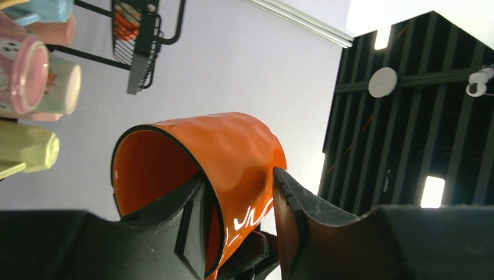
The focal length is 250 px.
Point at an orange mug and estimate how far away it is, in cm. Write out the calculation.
Position in the image: (222, 145)
Opposite edges: (134, 127), (261, 219)
Span in the image = √((261 - 134)² + (219 - 127)²) = 157 px
Real span ≈ 8.9 cm
Depth = focal length × real span / span in the image = 250 × 8.9 / 157 = 14.2 cm
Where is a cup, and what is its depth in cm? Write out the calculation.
Position in the image: (30, 143)
Opposite edges: (29, 125), (29, 172)
Span in the image = 172 - 125 = 47 px
Real span ≈ 7.3 cm
Depth = focal length × real span / span in the image = 250 × 7.3 / 47 = 38.8 cm
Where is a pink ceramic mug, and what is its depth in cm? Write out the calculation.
Position in the image: (23, 49)
Opposite edges: (24, 28), (24, 113)
Span in the image = 113 - 28 = 85 px
Real span ≈ 8.5 cm
Depth = focal length × real span / span in the image = 250 × 8.5 / 85 = 25.0 cm
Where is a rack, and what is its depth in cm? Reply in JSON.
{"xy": [138, 37], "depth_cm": 27.7}
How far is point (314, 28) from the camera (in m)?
0.847
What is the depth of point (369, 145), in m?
2.061
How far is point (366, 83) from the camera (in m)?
2.148
